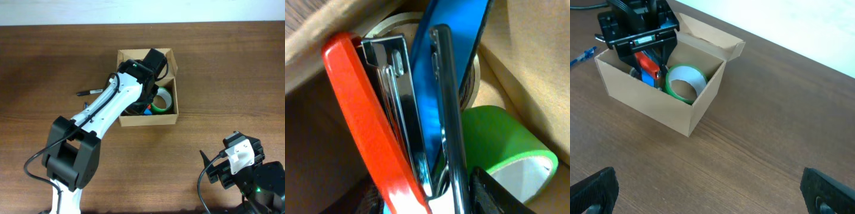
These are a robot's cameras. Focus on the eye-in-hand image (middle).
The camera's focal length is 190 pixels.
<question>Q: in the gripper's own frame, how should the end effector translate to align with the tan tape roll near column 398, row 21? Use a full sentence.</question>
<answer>The move is 2.0 centimeters to the left and 6.7 centimeters up.</answer>
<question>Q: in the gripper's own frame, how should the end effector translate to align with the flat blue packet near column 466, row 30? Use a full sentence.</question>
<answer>The move is 1.5 centimeters to the right and 6.6 centimeters up.</answer>
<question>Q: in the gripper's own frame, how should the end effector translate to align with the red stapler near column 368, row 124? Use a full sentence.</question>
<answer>The move is 1.9 centimeters to the left and 4.0 centimeters up.</answer>
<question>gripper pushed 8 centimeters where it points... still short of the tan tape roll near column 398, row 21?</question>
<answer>no</answer>
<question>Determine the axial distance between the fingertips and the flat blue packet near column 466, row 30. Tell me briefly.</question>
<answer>Approximately 1.0 centimeters.</answer>
